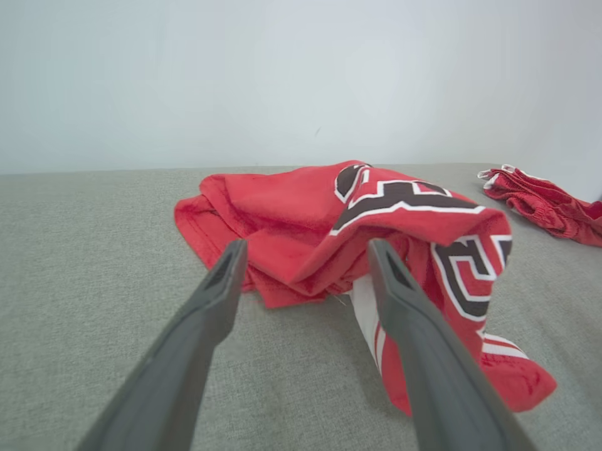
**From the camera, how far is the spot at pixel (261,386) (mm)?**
180

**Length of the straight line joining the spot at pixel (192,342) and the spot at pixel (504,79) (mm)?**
849

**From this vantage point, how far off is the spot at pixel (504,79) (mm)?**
668

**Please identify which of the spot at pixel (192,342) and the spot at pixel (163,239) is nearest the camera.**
spot at pixel (192,342)

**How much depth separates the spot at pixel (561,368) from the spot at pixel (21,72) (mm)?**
157

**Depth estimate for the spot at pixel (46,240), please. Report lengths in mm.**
241

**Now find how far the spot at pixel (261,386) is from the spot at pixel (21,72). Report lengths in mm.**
502

